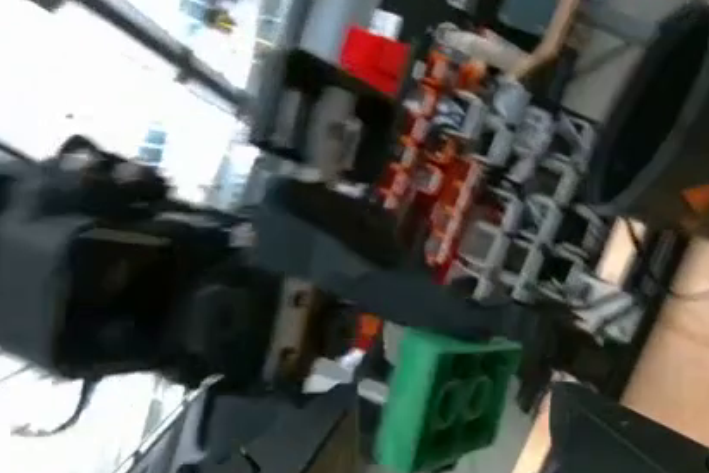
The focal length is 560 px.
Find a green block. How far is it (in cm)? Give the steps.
Pixel: (452, 373)
Endpoints: (432, 471), (460, 343)
Size in pixels = sqrt((460 - 432)^2 + (471 - 343)^2) = 131 px
True size: about 3.2 cm
Depth = focal length * true size / size in pixels = 560 * 3.2 / 131 = 13.7 cm
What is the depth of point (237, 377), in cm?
19.9
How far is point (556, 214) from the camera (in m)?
2.174
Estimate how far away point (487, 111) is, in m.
2.136
